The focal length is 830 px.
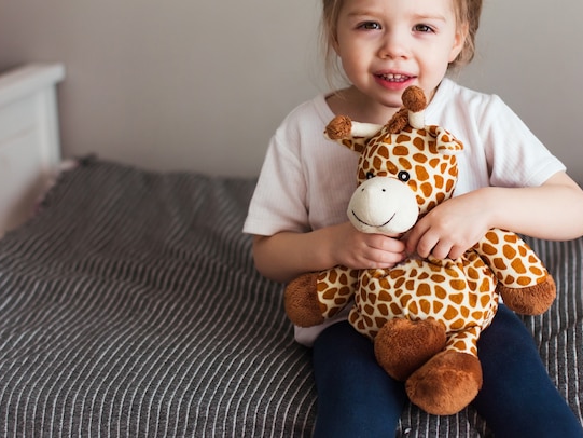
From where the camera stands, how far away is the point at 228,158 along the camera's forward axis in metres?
1.94

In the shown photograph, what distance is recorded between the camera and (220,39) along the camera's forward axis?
1840mm

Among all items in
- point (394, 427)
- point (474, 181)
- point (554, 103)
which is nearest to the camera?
point (394, 427)

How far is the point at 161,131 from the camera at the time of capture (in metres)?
1.97

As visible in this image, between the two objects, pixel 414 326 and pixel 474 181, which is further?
pixel 474 181

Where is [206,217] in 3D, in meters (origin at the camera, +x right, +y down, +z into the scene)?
(-0.17, 0.00, 1.65)

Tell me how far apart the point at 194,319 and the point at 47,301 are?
0.26 metres

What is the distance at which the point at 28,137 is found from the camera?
1.92 m

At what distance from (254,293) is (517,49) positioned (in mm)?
763

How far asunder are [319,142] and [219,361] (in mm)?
331

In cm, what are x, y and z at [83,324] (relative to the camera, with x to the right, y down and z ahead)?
(-32, 16, 127)

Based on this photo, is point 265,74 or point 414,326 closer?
point 414,326

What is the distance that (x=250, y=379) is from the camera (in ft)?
3.54

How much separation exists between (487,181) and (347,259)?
24 cm

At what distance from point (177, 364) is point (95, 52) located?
3.42 ft

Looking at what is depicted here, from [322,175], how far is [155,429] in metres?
0.40

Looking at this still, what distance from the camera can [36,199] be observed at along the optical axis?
1.96 m

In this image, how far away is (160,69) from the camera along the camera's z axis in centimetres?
191

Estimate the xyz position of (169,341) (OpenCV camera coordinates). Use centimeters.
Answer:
(-18, 18, 120)

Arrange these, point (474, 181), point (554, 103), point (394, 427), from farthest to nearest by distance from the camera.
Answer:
point (554, 103)
point (474, 181)
point (394, 427)

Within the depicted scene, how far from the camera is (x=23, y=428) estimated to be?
1060 mm

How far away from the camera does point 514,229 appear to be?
1009 millimetres

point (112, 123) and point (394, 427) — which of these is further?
point (112, 123)
